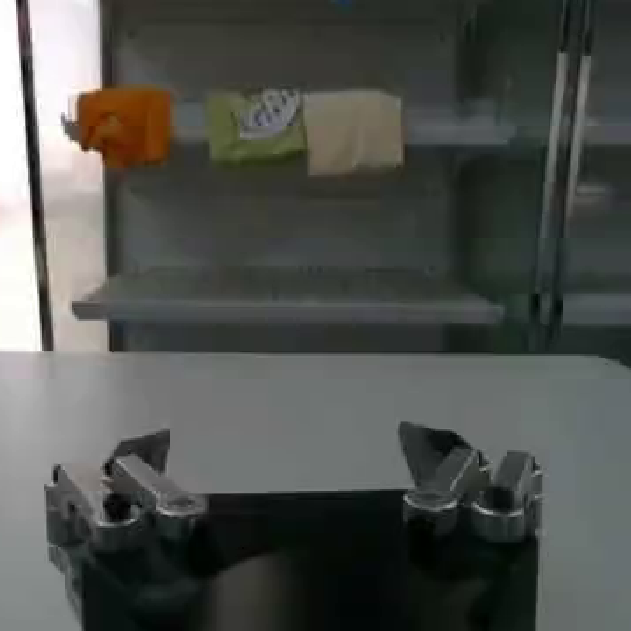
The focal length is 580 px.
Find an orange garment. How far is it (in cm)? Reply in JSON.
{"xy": [121, 113], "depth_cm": 111.6}
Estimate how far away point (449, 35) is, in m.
1.452
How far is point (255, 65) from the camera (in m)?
1.479
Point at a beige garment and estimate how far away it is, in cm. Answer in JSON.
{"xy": [351, 120], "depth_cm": 112.7}
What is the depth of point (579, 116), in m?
1.006
